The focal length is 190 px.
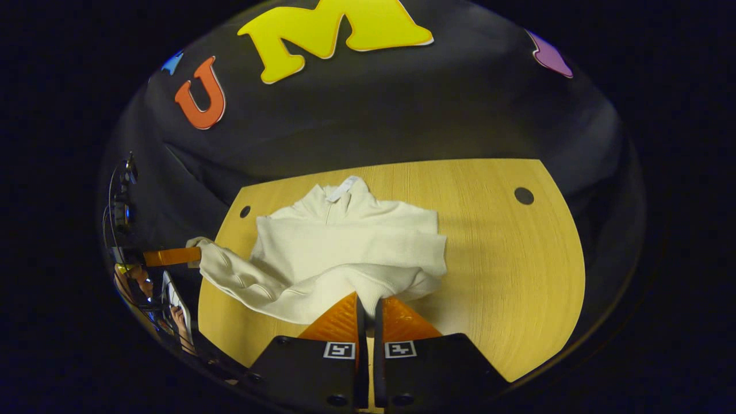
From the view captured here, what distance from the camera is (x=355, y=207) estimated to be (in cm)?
43.0

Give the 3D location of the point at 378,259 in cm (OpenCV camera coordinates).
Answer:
(1.6, 10.0, 33.1)

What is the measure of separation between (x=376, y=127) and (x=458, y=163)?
0.793 ft

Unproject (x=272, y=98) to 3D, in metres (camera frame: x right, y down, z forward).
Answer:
(-0.231, -0.307, 0.317)

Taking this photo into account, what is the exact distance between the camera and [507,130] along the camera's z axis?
1.018ft

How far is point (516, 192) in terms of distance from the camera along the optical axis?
1.112 feet

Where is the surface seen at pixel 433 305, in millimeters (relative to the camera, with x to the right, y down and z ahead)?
(109, 181, 262)

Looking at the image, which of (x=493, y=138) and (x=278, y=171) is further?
(x=278, y=171)

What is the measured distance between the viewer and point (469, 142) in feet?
1.25

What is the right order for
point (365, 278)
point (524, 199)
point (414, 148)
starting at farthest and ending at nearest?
point (414, 148)
point (524, 199)
point (365, 278)

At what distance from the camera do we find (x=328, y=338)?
2.89 inches

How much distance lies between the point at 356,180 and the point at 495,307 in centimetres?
45.8

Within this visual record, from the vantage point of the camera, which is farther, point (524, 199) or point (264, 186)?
point (264, 186)

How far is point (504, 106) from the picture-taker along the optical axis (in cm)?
25.4

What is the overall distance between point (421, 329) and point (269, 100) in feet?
1.72

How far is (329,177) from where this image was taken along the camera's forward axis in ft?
1.76

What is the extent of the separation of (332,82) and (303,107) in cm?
10.5

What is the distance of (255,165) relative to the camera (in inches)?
21.64

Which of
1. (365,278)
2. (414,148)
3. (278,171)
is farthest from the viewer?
(278,171)

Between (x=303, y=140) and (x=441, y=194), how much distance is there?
0.39 meters

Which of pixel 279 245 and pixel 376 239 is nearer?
pixel 376 239

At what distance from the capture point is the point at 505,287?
0.24m
